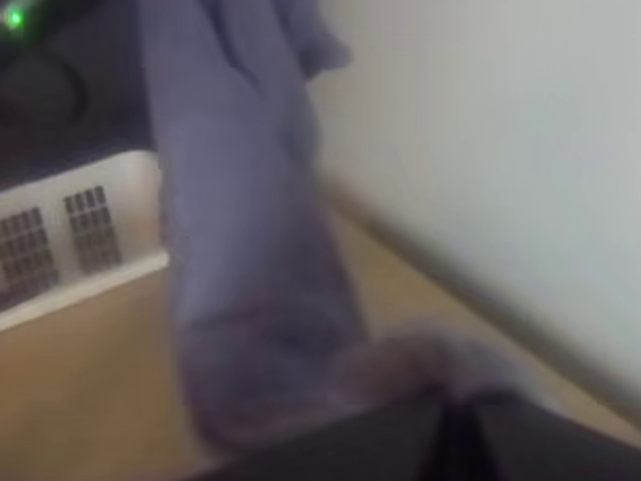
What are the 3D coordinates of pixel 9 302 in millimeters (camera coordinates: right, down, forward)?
(-576, 115, 1244)

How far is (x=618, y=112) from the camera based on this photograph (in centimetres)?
73.0

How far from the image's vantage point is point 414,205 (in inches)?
43.78

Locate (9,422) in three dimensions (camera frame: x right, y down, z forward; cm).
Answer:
(-35.1, 19.9, 73.5)

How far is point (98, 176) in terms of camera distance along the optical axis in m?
1.27

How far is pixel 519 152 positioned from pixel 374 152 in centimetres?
33.2

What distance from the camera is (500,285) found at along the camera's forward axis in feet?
3.26

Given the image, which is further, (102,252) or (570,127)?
(102,252)

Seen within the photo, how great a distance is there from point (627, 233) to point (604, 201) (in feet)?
0.15

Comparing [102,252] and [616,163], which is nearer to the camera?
[616,163]

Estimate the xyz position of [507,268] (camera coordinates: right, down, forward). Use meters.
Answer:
(0.255, 0.040, 0.971)

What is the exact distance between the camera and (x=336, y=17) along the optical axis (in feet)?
3.76

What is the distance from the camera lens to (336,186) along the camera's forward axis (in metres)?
1.30

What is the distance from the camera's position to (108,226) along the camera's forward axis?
1309 millimetres

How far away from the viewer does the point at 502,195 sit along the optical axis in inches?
36.85

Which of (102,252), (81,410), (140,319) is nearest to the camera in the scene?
(81,410)

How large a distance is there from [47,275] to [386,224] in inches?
24.75

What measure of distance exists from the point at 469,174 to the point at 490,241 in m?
0.10

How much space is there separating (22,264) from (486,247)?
815 millimetres

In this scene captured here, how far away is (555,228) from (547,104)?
16.0cm

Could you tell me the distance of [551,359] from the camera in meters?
0.96

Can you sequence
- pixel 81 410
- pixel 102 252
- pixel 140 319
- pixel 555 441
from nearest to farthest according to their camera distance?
pixel 555 441
pixel 81 410
pixel 140 319
pixel 102 252
